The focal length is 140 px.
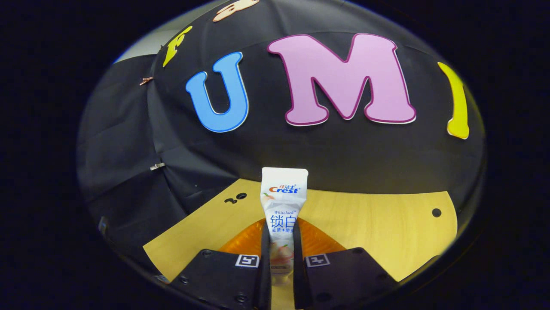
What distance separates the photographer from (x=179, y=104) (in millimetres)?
510

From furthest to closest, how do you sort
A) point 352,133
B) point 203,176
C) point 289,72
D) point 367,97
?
point 203,176 → point 352,133 → point 289,72 → point 367,97

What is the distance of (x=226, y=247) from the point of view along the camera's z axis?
0.254 feet

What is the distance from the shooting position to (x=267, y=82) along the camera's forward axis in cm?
33.7

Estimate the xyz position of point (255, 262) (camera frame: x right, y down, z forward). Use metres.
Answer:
(-0.012, 0.069, 0.059)

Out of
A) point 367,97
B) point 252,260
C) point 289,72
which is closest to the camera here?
point 252,260

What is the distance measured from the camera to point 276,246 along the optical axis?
0.342 ft

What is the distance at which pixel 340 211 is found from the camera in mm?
414

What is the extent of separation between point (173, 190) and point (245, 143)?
695mm

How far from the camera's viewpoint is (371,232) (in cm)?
28.2

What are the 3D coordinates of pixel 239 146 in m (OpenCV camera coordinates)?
(-0.149, -0.057, 0.548)

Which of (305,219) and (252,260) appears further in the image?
(305,219)

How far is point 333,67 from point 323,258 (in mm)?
386

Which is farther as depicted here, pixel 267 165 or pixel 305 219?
pixel 267 165

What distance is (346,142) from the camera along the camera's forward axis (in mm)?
360

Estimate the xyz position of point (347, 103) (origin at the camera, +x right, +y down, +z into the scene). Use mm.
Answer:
(179, -157, 288)

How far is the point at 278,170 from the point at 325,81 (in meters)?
0.294

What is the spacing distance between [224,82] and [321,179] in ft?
1.746

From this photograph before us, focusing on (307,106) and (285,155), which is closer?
(307,106)

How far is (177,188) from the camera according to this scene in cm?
74.1

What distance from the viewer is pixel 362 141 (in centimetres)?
33.6

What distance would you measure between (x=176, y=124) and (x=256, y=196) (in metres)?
0.614

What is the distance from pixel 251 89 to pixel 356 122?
12.69 inches
